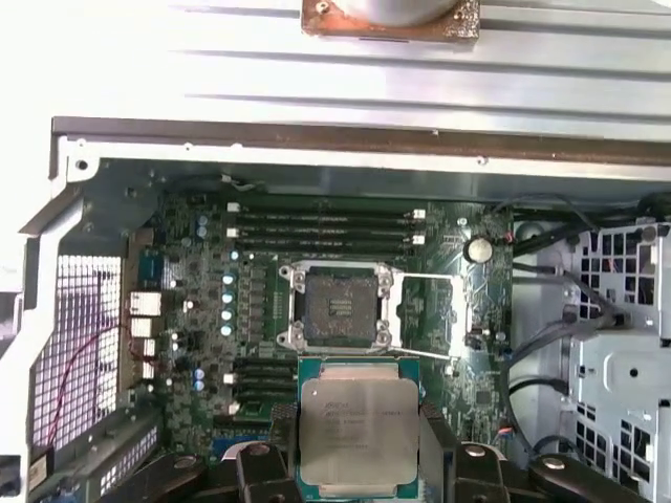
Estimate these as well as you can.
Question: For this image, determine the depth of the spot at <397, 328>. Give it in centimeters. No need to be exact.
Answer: roughly 33 centimeters

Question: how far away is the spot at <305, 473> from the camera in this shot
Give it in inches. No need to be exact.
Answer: roughly 6 inches

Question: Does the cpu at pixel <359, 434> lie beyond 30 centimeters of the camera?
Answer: no

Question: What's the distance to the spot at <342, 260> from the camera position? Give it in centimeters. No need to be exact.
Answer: roughly 34 centimeters

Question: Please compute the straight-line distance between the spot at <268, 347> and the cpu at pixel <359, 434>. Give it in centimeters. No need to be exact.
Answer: roughly 20 centimeters

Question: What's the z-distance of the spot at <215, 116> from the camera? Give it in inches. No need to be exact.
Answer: roughly 8 inches

